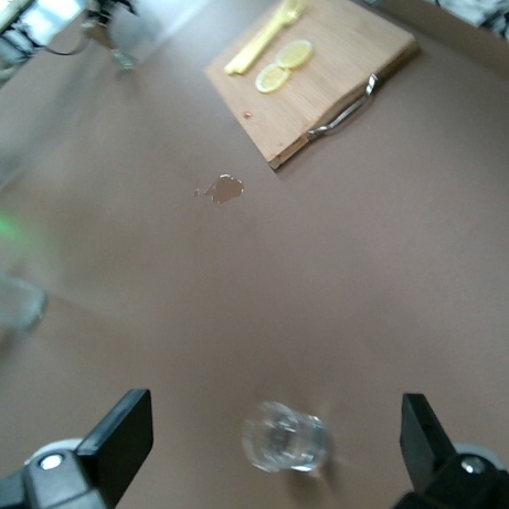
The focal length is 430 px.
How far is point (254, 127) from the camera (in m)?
0.602
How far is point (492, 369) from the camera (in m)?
0.326
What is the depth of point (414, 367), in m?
0.357
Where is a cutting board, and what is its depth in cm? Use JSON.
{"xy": [358, 44], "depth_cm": 57.0}
